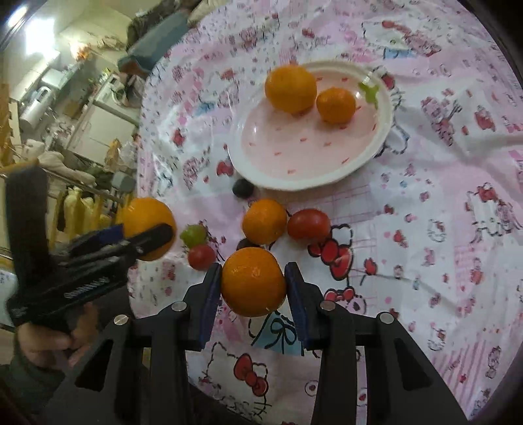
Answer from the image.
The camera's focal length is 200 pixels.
Shove the red tomato at column 311, row 225 toward the green grape at column 193, row 235: does it go right or left in this picture?

left

If the photo were rotated 180 degrees, which side of the red tomato at column 311, row 225 would the green grape at column 193, row 235 be on, left or right?

right

